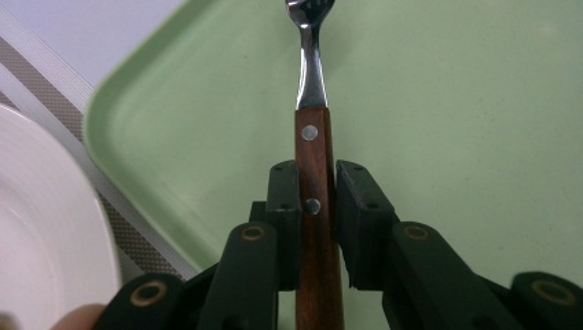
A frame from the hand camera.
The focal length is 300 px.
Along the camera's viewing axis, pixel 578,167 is 0.16m out.
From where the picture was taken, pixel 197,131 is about 0.17m away.
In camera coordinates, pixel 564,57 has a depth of 0.17m.
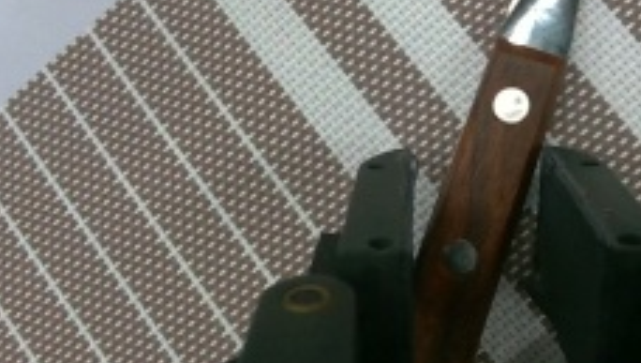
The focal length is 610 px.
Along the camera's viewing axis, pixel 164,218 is 0.13m out.
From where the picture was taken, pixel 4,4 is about 0.15m away.
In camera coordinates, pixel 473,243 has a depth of 0.09m.
